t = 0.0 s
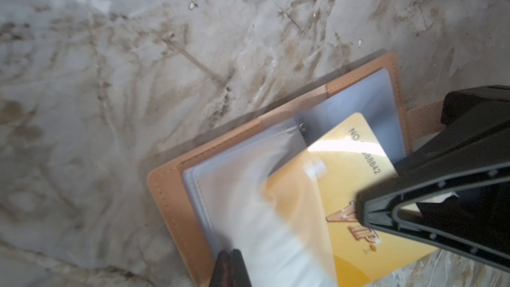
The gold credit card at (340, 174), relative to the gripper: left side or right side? Right
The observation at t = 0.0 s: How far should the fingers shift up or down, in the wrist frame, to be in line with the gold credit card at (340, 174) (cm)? Up 3.1 cm
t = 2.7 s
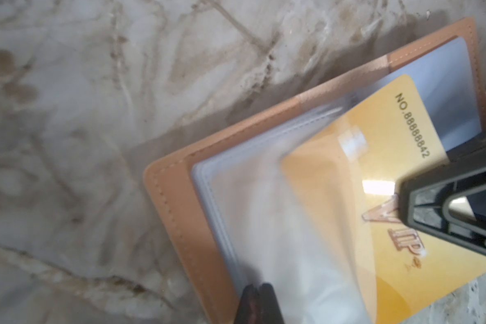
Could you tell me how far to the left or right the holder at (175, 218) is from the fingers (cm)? Left 2.7 cm
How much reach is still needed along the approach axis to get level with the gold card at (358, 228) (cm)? 1.7 cm
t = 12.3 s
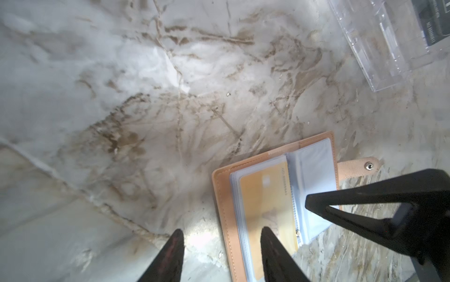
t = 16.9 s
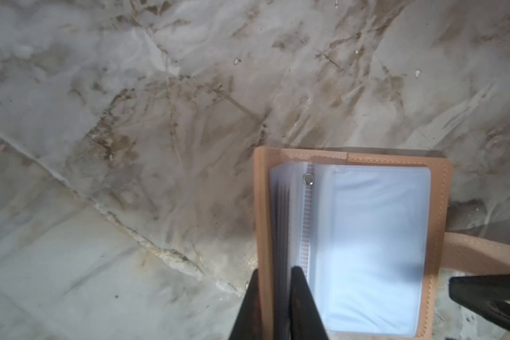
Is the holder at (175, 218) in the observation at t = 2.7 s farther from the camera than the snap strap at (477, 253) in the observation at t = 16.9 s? No
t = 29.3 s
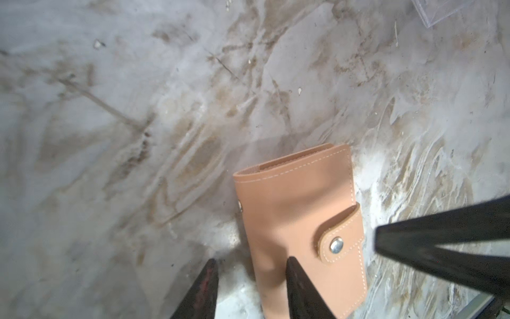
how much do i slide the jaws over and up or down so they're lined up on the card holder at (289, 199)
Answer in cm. Right 1.9 cm; up 3.5 cm
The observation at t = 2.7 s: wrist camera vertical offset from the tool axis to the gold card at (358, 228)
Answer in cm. Up 1.4 cm
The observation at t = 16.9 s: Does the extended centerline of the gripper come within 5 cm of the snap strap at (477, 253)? No
